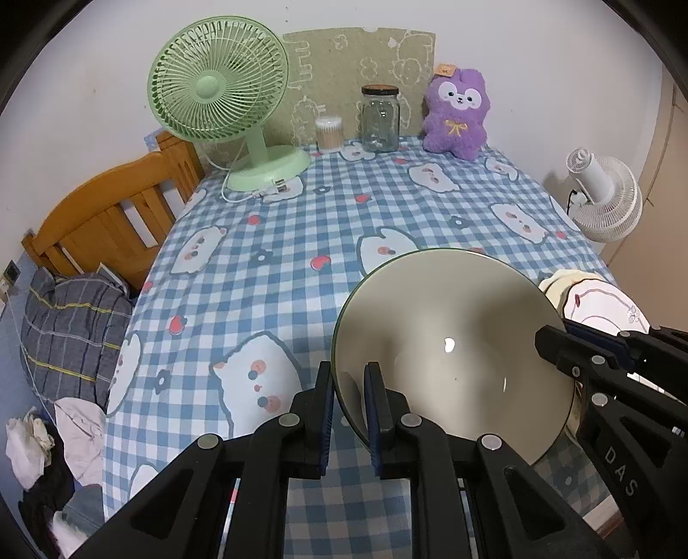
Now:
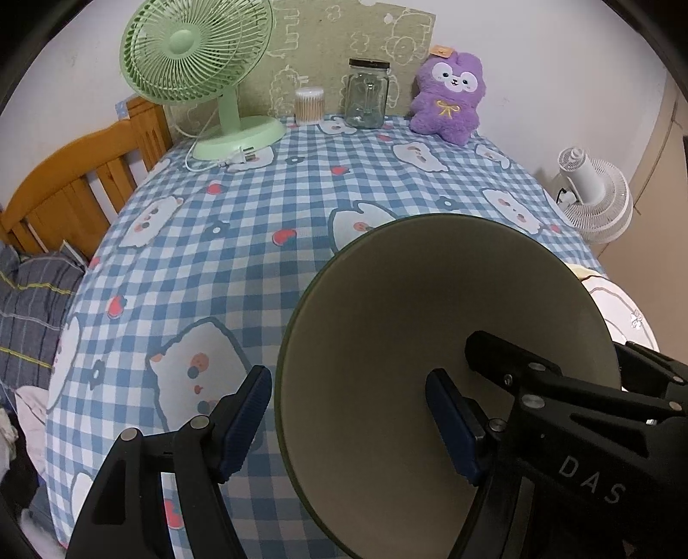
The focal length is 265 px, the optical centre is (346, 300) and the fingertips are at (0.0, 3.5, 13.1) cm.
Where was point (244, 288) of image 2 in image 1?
[291, 307]
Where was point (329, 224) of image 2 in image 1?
[357, 249]
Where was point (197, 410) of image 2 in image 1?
[257, 404]
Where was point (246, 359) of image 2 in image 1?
[297, 362]
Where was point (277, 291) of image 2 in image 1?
[318, 308]
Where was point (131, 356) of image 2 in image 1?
[196, 365]
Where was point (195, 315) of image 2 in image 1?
[251, 330]
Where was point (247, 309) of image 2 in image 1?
[295, 324]
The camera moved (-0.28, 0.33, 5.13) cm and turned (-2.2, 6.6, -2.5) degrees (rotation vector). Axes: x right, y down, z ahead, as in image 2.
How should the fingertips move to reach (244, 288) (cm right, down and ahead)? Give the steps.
In image 1: (291, 307)
Lens distortion: too large to triangulate
Estimated depth ≈ 20.0 cm
Right of the camera ≈ -8.1 cm
Down from the camera ≈ -1.0 cm
Offset = (right, down, depth) − fingertips = (-8.1, -1.0, 20.0) − (0.0, 3.5, 13.1) = (-8.1, -4.5, 6.9) cm
Would the fingertips close on that exact spot? no
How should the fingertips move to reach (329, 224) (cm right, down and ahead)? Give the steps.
In image 1: (357, 249)
Lens distortion: too large to triangulate
Estimated depth ≈ 24.8 cm
Right of the camera ≈ -1.7 cm
Down from the camera ≈ -7.4 cm
Offset = (right, down, depth) − fingertips = (-1.7, -7.4, 24.8) − (0.0, 3.5, 13.1) = (-1.7, -10.9, 11.7) cm
Would the fingertips close on that exact spot? no
